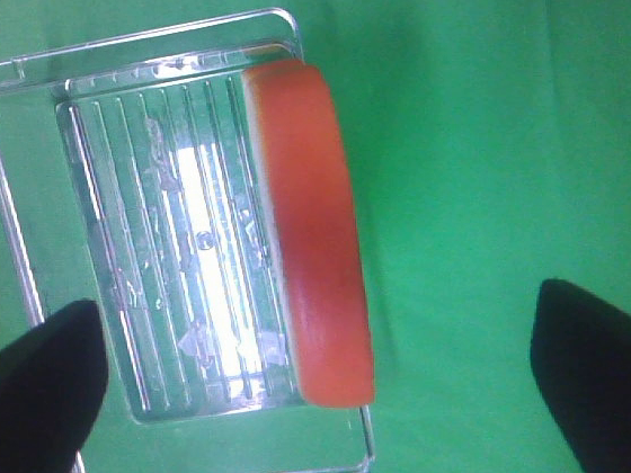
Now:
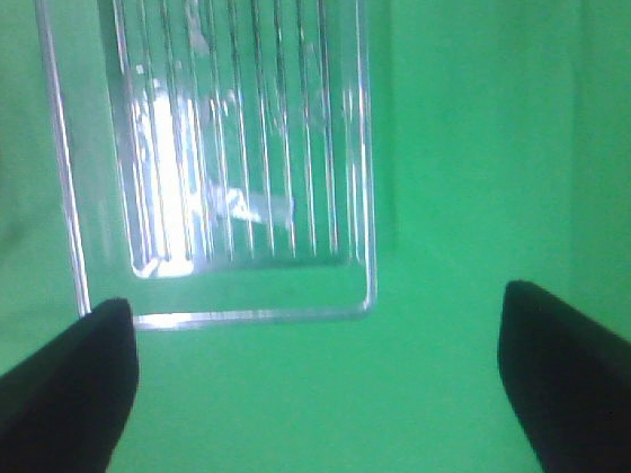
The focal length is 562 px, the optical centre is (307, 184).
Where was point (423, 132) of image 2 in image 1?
[413, 246]
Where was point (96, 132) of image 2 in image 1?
[79, 283]
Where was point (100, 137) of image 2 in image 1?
[84, 288]
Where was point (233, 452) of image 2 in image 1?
out of view
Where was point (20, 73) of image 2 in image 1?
[2, 234]
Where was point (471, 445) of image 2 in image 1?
out of view
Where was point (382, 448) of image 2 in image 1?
out of view
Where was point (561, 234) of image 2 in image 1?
hidden
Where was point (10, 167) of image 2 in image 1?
[3, 325]
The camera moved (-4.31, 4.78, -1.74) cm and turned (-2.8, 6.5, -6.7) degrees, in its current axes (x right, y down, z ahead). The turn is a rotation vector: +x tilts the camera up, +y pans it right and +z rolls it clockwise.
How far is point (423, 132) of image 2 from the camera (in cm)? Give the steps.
Match in image 1: (413, 246)
Lens distortion: small
With the camera's turn undone = (413, 246) rotated by (2.8, -6.5, 6.7) degrees = (342, 226)
Shift in y = 226 − 132 = 94 px
Pixels from centre = 226 − 184 = 42 px
Depth = (focal length × move down − pixels from centre × move ahead) / shift = (562 × 4.78 − 42 × (-1.74)) / 94 = (2686.36 − (-73.08)) / 94 = 2759.44 / 94 = 29.4 cm
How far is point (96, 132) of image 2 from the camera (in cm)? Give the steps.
Match in image 1: (79, 283)
Lens distortion: small
With the camera's turn undone = (79, 283) rotated by (2.8, -6.5, 6.7) degrees = (-6, 227)
Shift in x = -6 − 96 = -102 px
Pixels from centre = -6 − 307 = -313 px
Depth = (focal length × move right − pixels from centre × move ahead) / shift = (562 × (-4.31) − (-313) × (-1.74)) / (-102) = (-2422.22 − 544.62) / (-102) = -2966.84 / (-102) = 29.1 cm
